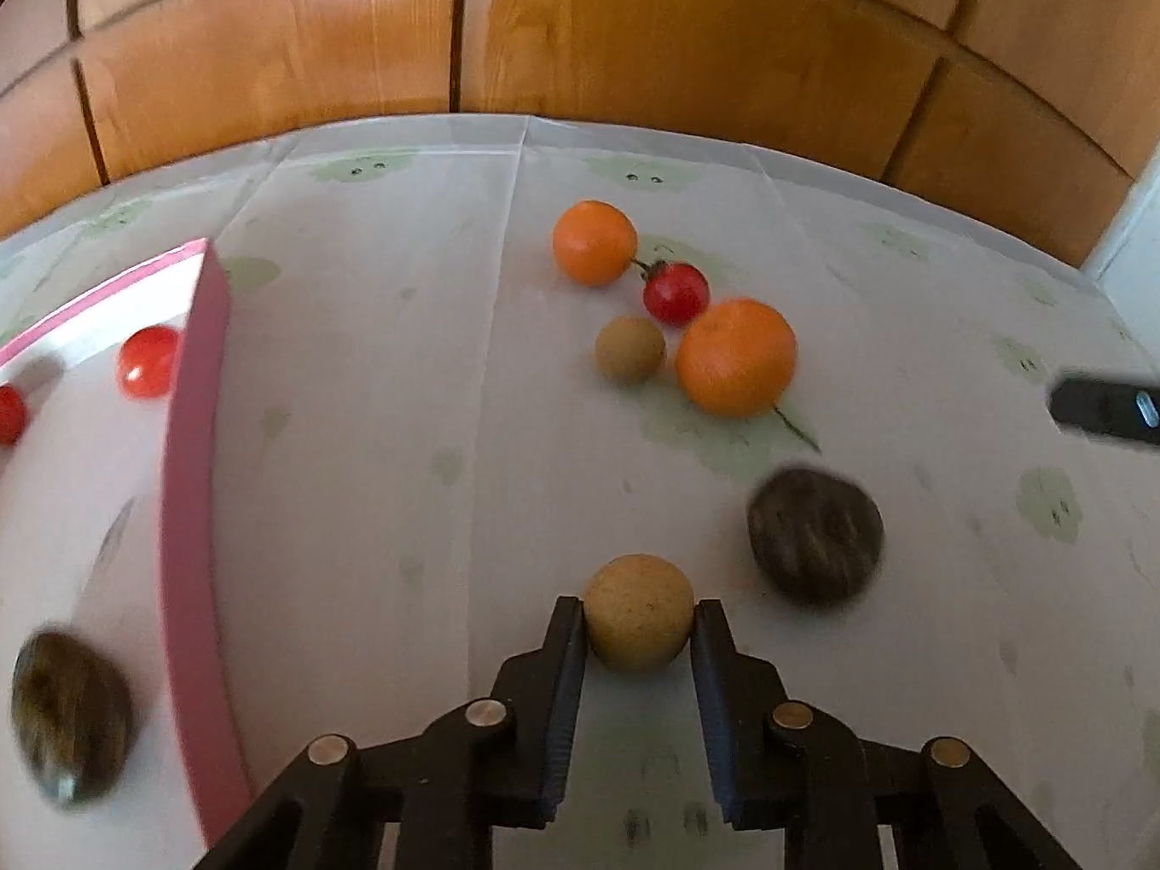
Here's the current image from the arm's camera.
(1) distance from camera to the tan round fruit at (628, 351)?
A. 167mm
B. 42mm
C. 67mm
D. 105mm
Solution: A.
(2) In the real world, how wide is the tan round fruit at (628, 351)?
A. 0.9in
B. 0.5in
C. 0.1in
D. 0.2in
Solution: A.
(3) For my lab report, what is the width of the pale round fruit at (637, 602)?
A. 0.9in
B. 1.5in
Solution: A.
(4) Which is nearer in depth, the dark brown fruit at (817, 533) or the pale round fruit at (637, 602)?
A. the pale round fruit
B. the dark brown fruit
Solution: A.
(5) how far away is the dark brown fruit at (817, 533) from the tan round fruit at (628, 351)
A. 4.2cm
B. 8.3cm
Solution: B.
